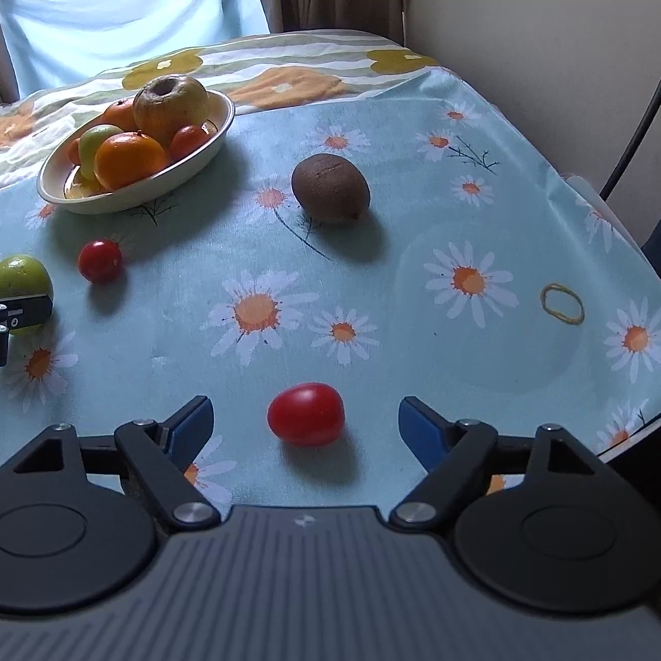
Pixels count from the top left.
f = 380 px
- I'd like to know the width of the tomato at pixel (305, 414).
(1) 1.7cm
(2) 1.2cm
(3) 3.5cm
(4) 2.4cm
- (3)
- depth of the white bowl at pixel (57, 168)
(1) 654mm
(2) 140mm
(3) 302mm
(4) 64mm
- (3)
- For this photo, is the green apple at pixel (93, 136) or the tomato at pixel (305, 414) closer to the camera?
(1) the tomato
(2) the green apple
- (1)
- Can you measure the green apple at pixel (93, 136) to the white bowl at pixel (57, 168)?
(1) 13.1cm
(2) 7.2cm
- (2)
